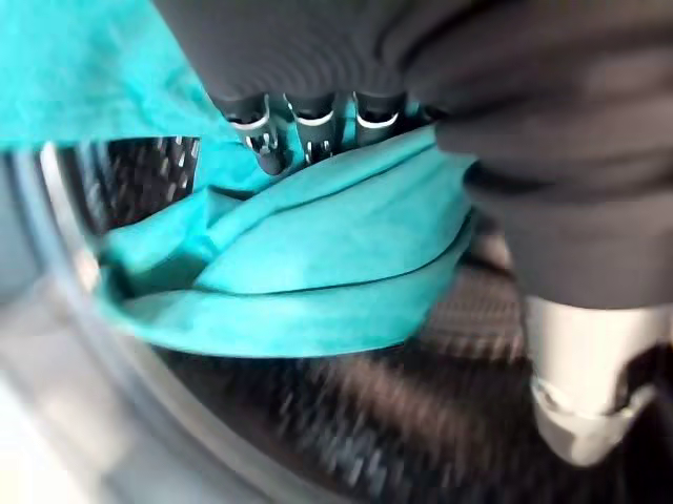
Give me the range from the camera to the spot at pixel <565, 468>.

~10.7 centimetres

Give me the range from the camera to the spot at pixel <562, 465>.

~10.7 centimetres

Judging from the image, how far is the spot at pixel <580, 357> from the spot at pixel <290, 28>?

~8.6 centimetres

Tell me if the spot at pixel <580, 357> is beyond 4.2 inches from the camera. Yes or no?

no

